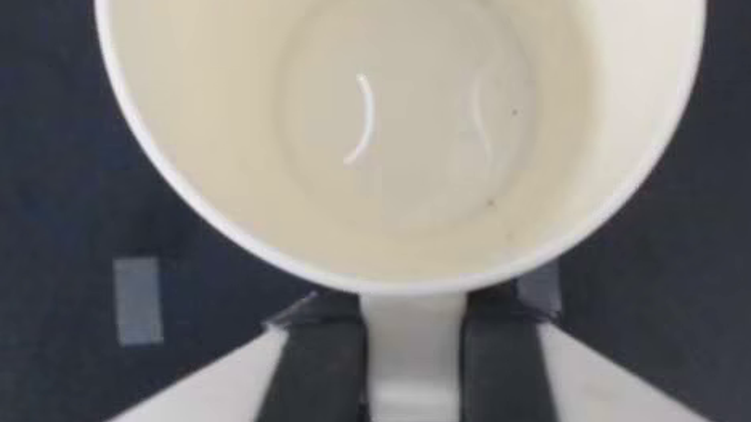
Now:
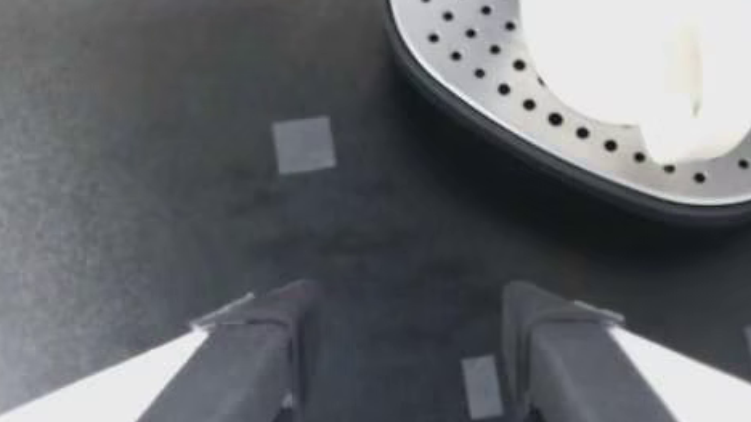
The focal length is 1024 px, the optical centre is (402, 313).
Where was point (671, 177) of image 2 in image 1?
out of view
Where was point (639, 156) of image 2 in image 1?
out of view
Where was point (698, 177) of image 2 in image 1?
out of view
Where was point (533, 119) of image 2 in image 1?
out of view
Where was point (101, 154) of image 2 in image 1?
out of view
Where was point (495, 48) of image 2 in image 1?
out of view
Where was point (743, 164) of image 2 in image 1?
out of view
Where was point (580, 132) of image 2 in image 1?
out of view
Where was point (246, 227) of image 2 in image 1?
out of view
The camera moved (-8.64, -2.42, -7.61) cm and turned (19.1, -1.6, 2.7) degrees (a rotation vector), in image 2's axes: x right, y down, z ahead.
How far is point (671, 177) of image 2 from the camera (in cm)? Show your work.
Match in image 1: out of view, so can't triangulate
Depth by eye: about 30.0 cm
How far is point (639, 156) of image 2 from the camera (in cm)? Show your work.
Match in image 1: out of view, so can't triangulate
Depth by eye: about 30.5 cm
